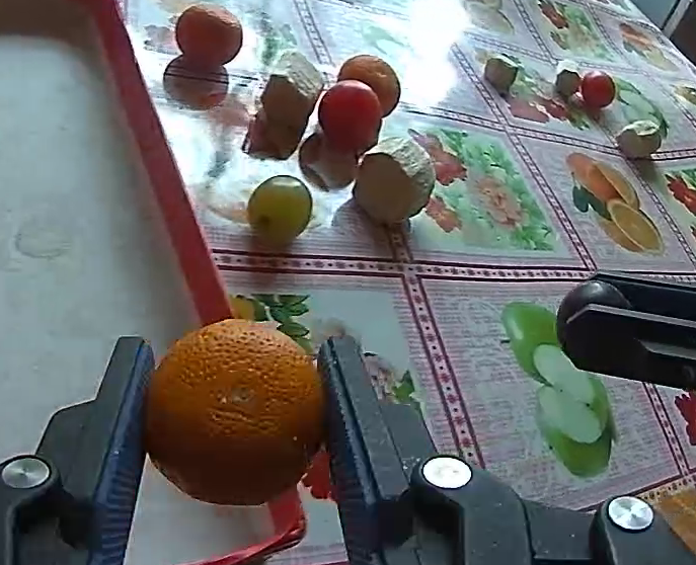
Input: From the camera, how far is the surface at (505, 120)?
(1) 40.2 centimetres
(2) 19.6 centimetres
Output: (1) 40.2 centimetres
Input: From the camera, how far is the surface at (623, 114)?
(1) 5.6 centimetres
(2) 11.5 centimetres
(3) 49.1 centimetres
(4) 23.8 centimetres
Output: (3) 49.1 centimetres
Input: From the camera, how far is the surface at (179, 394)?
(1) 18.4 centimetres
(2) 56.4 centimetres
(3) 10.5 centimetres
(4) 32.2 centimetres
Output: (3) 10.5 centimetres
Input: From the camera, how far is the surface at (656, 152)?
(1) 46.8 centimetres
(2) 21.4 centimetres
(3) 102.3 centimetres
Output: (1) 46.8 centimetres
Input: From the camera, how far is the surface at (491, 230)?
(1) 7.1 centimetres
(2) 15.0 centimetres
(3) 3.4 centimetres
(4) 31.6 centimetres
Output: (4) 31.6 centimetres
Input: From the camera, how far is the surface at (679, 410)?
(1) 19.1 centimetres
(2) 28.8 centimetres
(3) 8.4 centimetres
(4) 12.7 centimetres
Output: (2) 28.8 centimetres
